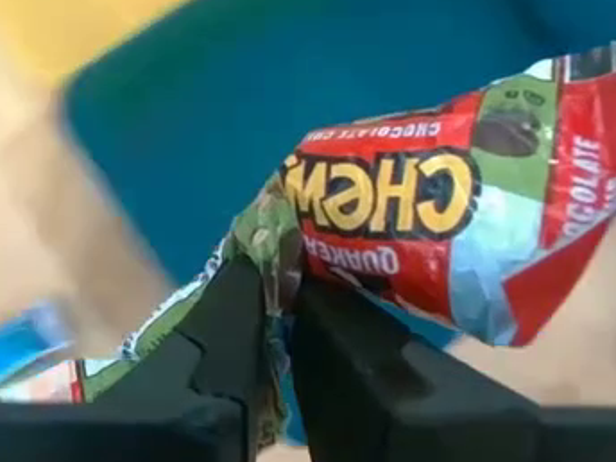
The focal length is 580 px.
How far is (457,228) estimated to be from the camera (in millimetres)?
77

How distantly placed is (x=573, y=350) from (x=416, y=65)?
0.583ft

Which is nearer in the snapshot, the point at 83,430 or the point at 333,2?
the point at 83,430

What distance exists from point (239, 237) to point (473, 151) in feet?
0.14

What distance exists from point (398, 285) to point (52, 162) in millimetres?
244

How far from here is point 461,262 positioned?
7.7cm

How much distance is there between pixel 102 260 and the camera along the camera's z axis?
0.28 metres

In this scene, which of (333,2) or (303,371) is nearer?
(303,371)

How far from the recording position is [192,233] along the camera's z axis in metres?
0.29

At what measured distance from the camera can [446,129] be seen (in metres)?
0.08

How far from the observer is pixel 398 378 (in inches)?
2.65

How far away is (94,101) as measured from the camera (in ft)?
0.87

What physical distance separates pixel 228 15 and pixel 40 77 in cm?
10.2

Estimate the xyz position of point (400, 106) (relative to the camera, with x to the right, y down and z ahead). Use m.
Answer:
(0.050, -0.069, 0.332)

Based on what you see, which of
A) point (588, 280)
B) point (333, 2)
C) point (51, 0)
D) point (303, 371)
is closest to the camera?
point (303, 371)

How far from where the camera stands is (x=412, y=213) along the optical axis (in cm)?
8.0

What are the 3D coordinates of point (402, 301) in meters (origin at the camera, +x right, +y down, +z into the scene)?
(0.013, 0.010, 0.086)

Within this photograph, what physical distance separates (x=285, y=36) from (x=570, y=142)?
26.2 cm

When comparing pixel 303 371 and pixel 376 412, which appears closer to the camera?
pixel 376 412

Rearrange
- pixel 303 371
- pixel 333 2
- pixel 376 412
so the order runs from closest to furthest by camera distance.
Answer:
pixel 376 412 → pixel 303 371 → pixel 333 2

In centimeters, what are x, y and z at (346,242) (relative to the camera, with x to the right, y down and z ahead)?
(0.5, 0.2, 8.7)

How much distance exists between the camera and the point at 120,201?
11.00 inches

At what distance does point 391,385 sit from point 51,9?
0.951 ft
